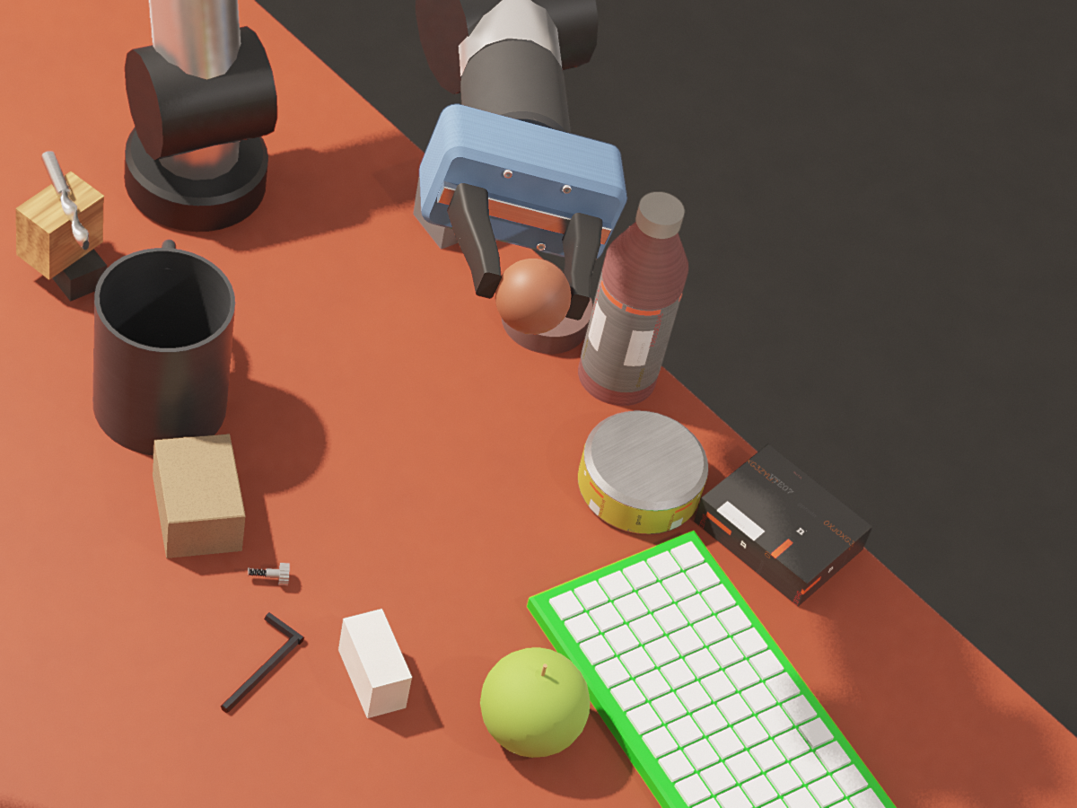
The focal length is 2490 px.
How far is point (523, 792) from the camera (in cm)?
153.7
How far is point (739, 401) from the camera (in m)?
2.976
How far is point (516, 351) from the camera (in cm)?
176.5
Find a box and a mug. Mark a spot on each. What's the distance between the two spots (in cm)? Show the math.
Box: pixel (198, 496), depth ≈ 159.5 cm
Mug: pixel (161, 317), depth ≈ 168.3 cm
Difference in the image plane ≈ 12.3 cm
Depth difference = 168.3 - 159.5 = 8.8 cm
Distance = sqrt(difference in the image plane^2 + depth difference^2) = sqrt(12.3^2 + 8.8^2) = 15.1 cm
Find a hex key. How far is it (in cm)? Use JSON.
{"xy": [268, 664], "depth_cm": 156.1}
